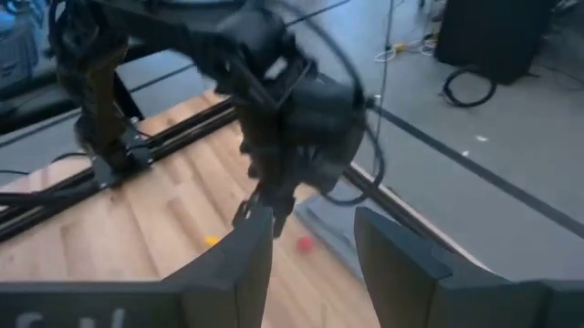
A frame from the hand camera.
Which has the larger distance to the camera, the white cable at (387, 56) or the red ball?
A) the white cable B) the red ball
A
